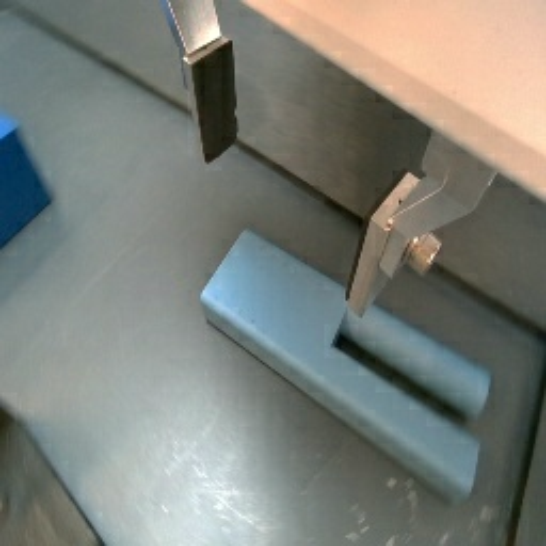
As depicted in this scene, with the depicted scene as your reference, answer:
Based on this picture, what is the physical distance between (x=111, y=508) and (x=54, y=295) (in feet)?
0.38

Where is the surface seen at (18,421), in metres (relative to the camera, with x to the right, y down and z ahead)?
(-0.131, 0.059, 0.174)

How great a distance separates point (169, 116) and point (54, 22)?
0.703 ft

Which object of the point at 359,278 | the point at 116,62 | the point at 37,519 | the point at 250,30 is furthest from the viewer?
the point at 116,62

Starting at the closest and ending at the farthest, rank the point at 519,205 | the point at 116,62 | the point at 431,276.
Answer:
the point at 519,205, the point at 431,276, the point at 116,62

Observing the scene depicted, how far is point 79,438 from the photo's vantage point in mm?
174

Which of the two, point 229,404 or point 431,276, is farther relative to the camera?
point 431,276

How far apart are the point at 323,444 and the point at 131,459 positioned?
9.9 centimetres

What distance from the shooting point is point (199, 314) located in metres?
0.21

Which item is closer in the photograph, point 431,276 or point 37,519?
point 37,519

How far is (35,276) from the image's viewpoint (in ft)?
0.74

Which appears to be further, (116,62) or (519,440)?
(116,62)

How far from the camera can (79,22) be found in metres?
0.37

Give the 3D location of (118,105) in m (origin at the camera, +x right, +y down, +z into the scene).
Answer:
(-0.145, -0.123, 0.322)

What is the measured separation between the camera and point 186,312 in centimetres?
21.0

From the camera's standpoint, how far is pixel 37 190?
247mm

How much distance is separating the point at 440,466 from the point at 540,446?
0.178 feet

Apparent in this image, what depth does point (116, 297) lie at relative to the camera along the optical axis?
0.22 meters

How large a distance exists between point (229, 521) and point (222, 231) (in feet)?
0.46

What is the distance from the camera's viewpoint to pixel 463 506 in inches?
6.14

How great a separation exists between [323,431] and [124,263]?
0.15 m

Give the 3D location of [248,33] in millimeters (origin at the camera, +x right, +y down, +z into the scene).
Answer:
(-15, -147, 269)

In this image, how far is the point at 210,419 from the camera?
17.8cm
